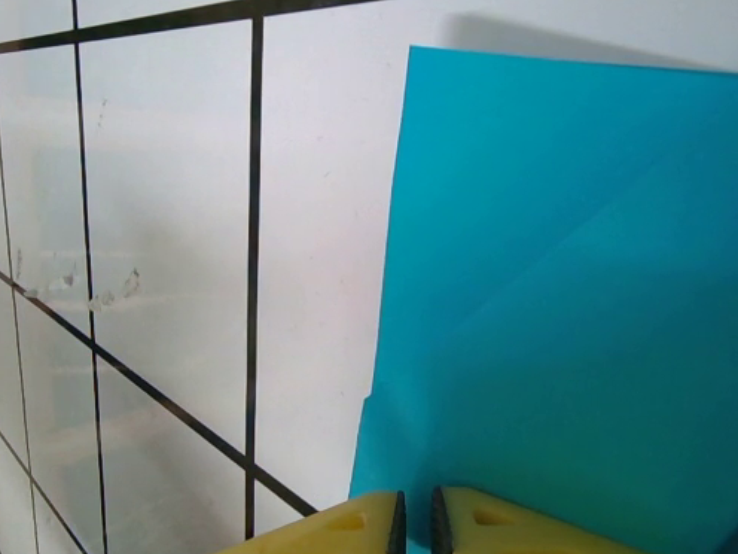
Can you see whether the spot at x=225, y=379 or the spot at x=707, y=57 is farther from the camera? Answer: the spot at x=225, y=379
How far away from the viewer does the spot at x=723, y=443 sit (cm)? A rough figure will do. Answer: 6 cm
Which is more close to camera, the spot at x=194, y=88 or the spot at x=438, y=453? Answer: the spot at x=438, y=453
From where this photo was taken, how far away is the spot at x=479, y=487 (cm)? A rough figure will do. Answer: 8 cm
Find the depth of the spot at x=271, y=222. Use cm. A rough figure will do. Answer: 12 cm
